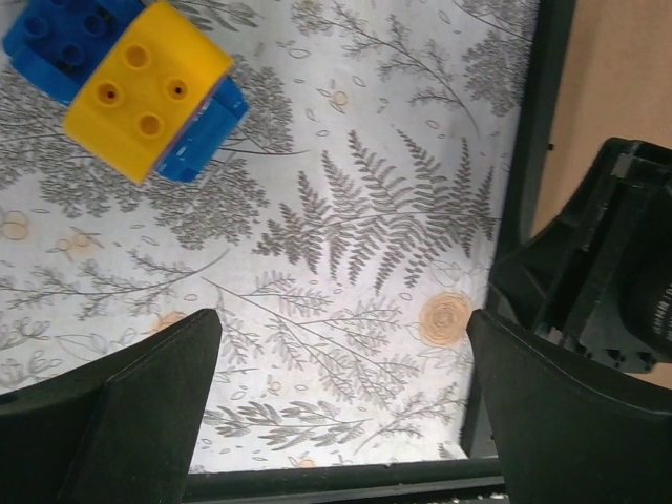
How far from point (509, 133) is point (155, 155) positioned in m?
0.215

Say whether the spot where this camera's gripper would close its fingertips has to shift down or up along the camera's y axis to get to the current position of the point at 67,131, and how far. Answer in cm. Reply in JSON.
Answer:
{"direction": "up", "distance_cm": 6.4}

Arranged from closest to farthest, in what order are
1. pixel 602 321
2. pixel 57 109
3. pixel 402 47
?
1. pixel 602 321
2. pixel 57 109
3. pixel 402 47

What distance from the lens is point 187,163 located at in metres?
0.219

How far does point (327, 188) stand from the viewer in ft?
0.868

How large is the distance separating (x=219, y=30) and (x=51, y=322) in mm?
178

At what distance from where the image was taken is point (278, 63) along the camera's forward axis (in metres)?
0.242

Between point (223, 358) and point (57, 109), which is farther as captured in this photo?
point (223, 358)

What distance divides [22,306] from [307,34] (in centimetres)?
20.7

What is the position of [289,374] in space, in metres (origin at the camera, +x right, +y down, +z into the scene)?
(-0.029, 0.078, 0.287)

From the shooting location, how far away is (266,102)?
24.5cm

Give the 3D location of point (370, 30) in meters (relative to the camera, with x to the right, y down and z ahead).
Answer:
(0.019, -0.122, 0.249)

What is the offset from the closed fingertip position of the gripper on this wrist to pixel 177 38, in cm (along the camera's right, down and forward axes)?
(-6.0, -9.7, 1.4)

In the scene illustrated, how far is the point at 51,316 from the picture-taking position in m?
0.245

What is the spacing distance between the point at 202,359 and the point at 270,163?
14.6 cm

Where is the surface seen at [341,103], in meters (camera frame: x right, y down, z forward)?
(0.003, -0.083, 0.255)

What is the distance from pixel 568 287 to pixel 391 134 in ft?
0.427

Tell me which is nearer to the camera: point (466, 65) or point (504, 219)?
point (466, 65)

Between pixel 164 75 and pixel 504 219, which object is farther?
pixel 504 219

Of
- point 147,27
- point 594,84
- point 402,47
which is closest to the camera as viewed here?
point 147,27

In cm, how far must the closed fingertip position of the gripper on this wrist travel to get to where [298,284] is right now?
12.8

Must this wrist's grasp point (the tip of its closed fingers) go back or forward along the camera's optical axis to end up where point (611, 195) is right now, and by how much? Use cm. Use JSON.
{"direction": "forward", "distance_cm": 3.0}

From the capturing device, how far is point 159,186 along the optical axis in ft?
0.796

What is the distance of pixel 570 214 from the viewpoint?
0.207 metres

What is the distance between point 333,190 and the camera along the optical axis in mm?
266

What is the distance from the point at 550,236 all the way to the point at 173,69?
18.8 cm

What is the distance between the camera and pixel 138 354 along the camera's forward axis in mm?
102
